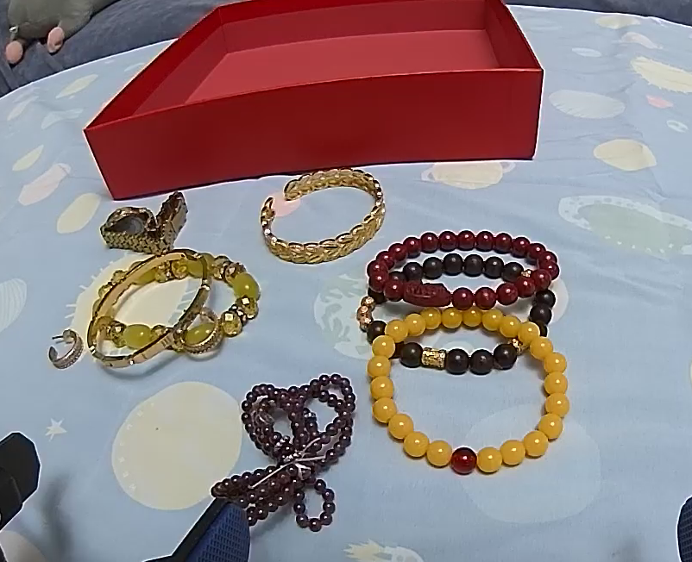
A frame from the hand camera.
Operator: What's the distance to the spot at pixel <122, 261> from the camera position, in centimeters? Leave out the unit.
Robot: 25
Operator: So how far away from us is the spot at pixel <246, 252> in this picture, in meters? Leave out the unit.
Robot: 0.24
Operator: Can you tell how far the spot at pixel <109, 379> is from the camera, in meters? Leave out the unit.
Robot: 0.20
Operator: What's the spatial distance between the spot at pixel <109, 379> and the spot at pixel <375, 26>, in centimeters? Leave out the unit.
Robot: 37
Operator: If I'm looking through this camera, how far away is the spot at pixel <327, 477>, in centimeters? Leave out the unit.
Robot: 15
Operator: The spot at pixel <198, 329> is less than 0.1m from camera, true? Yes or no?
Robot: no
